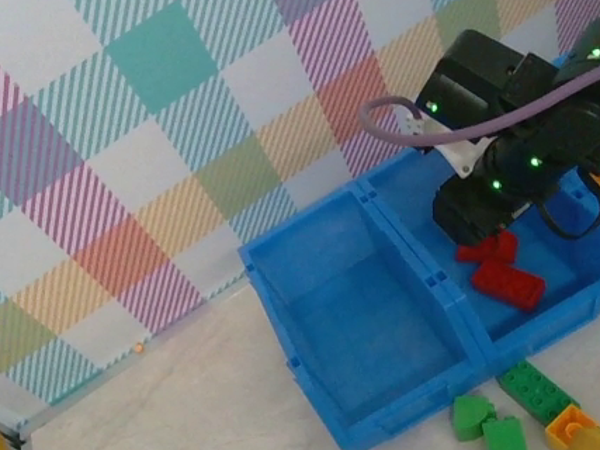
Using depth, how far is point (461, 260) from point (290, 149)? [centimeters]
24.8

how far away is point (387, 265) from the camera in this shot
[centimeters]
65.2

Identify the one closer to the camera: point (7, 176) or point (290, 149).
point (7, 176)

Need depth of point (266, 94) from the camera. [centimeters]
64.4

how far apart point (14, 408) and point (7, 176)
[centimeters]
35.3

